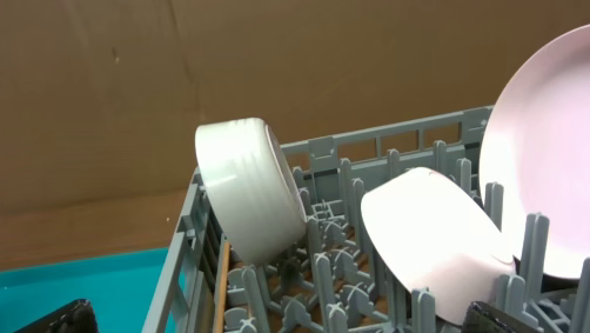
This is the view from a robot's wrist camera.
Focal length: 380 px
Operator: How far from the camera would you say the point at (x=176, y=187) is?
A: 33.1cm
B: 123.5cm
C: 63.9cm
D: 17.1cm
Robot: C
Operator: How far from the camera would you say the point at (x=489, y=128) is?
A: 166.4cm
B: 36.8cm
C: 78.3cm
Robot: B
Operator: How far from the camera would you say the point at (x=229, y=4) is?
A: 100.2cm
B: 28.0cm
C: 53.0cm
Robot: C
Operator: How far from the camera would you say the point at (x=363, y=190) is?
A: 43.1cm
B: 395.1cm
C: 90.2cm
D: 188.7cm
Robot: A
